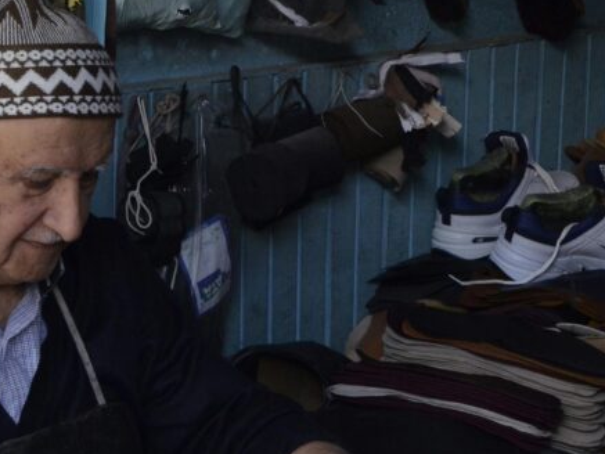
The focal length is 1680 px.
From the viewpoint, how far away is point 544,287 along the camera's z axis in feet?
14.0

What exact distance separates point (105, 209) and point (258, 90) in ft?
1.75

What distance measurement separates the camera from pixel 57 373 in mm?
2512

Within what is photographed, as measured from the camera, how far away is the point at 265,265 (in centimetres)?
423

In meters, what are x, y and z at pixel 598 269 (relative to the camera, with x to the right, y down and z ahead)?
(0.78, 0.11, 4.49)

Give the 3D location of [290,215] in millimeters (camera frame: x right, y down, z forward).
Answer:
(-32, -29, 4240)

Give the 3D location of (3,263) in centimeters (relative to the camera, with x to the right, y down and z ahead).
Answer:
(-42, 5, 234)

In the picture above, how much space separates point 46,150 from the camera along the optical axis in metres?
2.29

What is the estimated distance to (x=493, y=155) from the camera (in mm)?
4558

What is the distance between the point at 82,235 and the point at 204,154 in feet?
4.08

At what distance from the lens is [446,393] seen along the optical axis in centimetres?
383

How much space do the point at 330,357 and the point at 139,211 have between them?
2.33ft

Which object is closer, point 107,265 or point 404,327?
point 107,265

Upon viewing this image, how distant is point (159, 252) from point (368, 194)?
0.86 m

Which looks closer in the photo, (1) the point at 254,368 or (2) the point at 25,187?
(2) the point at 25,187

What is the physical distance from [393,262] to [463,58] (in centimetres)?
58

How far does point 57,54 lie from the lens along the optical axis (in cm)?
230

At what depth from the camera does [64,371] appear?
2.52 meters

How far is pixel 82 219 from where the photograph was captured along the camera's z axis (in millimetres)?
2368

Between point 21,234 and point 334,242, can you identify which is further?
point 334,242

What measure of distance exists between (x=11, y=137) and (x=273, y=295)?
2.04 meters
